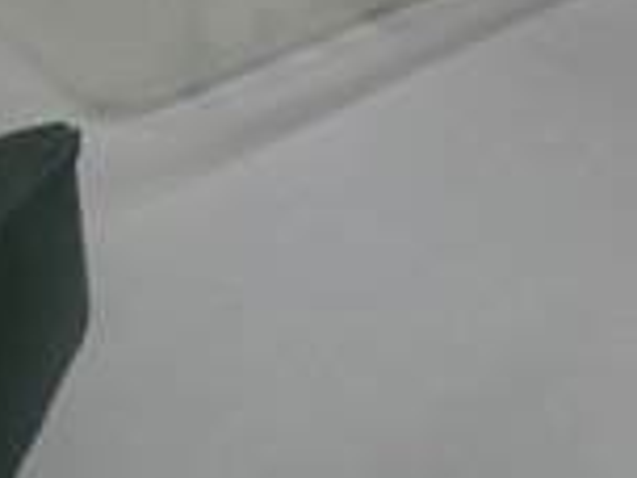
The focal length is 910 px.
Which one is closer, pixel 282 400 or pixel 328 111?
pixel 282 400

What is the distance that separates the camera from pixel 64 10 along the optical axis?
0.246 metres

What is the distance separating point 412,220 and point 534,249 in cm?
3.2

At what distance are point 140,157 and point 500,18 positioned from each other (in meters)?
0.146

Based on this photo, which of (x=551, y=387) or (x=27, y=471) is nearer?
(x=27, y=471)

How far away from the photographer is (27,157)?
87 mm

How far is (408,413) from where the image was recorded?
192 millimetres

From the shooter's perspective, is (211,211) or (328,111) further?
(328,111)

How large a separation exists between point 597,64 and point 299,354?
164mm

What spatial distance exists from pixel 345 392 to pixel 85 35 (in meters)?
0.124

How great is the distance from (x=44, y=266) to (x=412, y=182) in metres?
0.171

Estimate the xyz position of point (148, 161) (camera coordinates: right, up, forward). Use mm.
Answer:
(-46, 21, 247)

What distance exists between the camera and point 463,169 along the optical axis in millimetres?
255

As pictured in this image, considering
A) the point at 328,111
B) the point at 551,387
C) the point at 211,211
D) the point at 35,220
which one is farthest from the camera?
the point at 328,111

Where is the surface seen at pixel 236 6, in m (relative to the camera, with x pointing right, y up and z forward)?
(-0.023, 0.066, 0.256)

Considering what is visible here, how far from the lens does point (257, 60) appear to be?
27.9 centimetres

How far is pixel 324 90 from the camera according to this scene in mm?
277

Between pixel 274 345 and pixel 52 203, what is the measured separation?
0.120 metres

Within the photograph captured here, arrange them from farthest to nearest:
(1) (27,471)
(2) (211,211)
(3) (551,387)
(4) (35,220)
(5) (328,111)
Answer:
(5) (328,111) > (2) (211,211) > (3) (551,387) > (1) (27,471) > (4) (35,220)

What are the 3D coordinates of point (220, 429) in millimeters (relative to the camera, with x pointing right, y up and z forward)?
(-20, -38, 185)

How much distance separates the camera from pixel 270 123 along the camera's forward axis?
0.864 ft

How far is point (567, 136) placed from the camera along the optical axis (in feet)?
0.891

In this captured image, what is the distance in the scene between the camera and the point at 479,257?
229 mm
